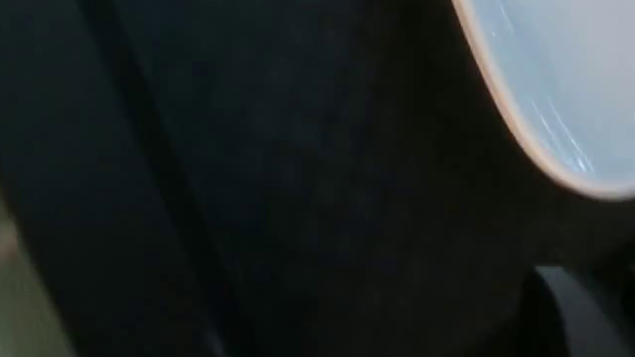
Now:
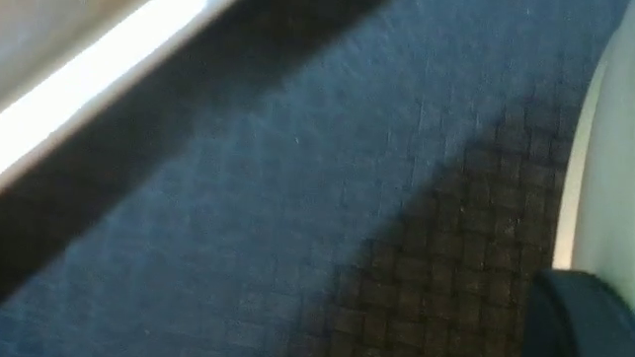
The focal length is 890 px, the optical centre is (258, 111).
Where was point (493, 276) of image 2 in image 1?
out of view
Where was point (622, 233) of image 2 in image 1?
moved
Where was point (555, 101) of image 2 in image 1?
out of view
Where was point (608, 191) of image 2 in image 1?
moved
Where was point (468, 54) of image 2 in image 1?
out of view
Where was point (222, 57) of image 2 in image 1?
out of view
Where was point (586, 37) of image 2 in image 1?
out of view
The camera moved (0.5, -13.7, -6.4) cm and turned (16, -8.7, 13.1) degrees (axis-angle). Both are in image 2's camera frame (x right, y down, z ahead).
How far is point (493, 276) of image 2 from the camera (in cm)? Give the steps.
Same point in image 1: out of view, so can't triangulate
Estimated depth ≈ 29.9 cm
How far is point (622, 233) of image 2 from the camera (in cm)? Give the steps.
Same point in image 1: it moved, so can't triangulate
Estimated depth ≈ 10.7 cm
